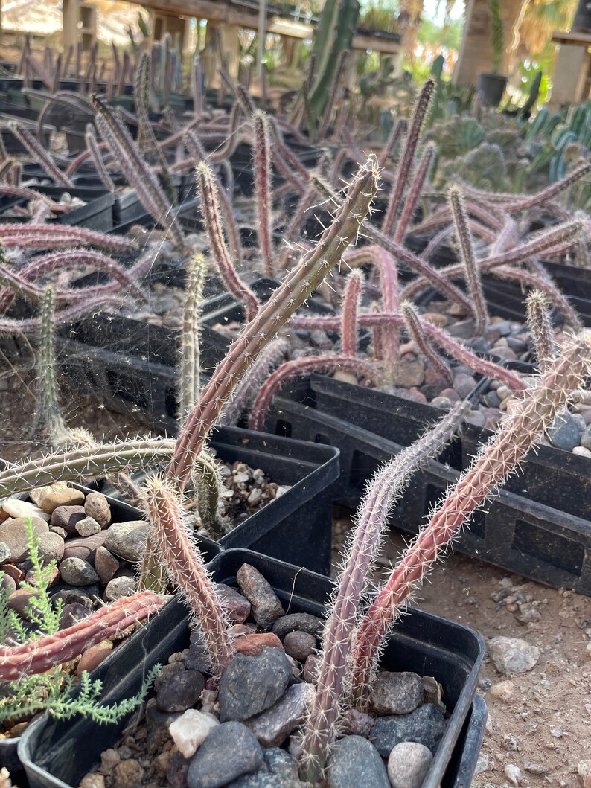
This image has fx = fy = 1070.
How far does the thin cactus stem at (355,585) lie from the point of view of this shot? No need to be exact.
The camera is 36 cm from the thin cactus stem at (355,585).
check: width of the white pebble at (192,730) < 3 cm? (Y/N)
Y
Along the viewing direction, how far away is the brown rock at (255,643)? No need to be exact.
Depth: 39 cm.
